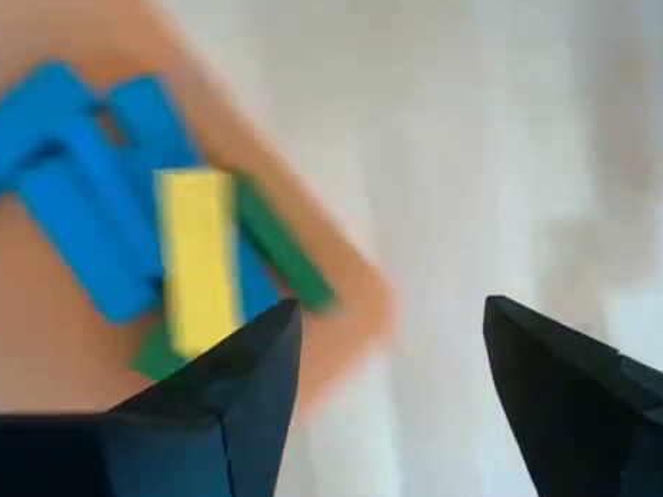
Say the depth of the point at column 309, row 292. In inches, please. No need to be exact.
Approximately 9in.
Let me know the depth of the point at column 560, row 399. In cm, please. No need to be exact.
The point at column 560, row 399 sits about 7cm away.
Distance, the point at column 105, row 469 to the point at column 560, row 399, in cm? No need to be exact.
7cm or so.
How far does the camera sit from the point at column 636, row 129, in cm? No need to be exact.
The point at column 636, row 129 sits about 28cm away.
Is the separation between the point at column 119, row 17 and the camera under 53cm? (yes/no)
Yes.
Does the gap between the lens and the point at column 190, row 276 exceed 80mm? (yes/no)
Yes.
